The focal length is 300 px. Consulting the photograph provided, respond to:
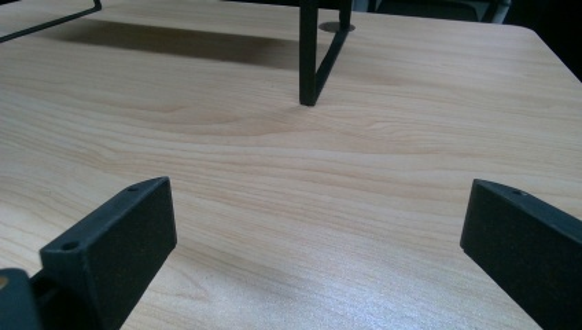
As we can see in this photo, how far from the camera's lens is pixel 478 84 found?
1.086 feet

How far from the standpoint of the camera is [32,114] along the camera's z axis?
10.69 inches

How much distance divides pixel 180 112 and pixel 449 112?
25.6 cm

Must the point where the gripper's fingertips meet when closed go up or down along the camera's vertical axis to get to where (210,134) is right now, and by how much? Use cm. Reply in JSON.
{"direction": "up", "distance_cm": 3.5}

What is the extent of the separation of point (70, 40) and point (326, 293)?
0.483 meters

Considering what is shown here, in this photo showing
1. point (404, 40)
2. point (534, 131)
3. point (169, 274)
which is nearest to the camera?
point (169, 274)

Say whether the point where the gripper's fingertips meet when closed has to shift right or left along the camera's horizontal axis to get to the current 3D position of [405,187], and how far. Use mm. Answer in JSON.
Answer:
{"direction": "right", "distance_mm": 72}

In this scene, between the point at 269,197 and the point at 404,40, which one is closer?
the point at 269,197

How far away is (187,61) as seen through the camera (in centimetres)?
36.7

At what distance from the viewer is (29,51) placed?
38.1 centimetres

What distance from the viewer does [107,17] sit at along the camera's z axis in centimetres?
50.1

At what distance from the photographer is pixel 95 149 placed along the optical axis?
0.773ft

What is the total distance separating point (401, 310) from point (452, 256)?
48 mm

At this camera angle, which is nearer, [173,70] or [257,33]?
[173,70]

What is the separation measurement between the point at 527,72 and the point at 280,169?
0.346 m

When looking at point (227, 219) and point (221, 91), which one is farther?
point (221, 91)

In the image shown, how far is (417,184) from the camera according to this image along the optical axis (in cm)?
21.0

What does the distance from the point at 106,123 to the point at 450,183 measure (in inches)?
11.32

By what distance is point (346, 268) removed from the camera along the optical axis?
0.162m

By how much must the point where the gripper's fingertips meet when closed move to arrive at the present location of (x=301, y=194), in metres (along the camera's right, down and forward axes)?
(-0.001, 0.011, 0.090)

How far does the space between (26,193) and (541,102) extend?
455 millimetres

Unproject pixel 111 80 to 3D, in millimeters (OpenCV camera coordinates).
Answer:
(-196, -94, 326)

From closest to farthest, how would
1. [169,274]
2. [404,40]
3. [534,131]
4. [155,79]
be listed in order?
1. [169,274]
2. [534,131]
3. [155,79]
4. [404,40]

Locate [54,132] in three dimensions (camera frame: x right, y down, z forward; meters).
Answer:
(-0.201, -0.028, 0.252)

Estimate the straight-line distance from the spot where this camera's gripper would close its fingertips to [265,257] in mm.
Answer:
72

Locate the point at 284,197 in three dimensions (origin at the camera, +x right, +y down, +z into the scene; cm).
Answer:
(-0.3, 2.1, 20.0)

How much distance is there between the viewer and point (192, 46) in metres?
0.404
